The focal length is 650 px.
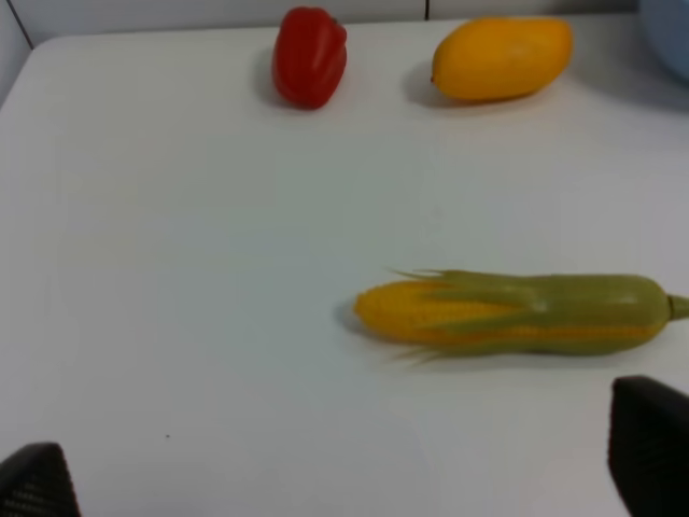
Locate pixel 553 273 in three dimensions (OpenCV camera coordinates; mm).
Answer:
(121, 11, 378)

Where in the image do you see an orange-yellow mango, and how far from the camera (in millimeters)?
(502, 57), 442 millimeters

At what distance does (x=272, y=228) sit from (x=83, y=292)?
4.56 inches

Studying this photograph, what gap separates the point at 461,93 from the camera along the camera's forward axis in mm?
461

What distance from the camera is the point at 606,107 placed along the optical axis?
474 mm

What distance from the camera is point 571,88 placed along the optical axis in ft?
1.608

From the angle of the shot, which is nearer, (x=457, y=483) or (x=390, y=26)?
(x=457, y=483)

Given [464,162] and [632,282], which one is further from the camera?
[464,162]

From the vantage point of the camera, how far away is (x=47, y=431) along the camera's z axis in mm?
325

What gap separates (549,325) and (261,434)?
0.151 m

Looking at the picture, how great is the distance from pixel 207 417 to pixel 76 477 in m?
0.064

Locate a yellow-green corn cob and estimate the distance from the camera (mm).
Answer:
(517,311), 323 mm

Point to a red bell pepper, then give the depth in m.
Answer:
(309, 55), 0.459 m

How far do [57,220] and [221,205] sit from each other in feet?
0.337

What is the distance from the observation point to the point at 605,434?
0.314m

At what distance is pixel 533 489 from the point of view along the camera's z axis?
29.9cm

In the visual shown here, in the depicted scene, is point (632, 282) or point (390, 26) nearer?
point (632, 282)

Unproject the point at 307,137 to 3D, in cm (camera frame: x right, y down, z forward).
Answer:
(-2.6, -8.3, 46.5)

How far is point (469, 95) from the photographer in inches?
18.15

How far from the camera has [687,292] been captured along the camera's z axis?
366mm
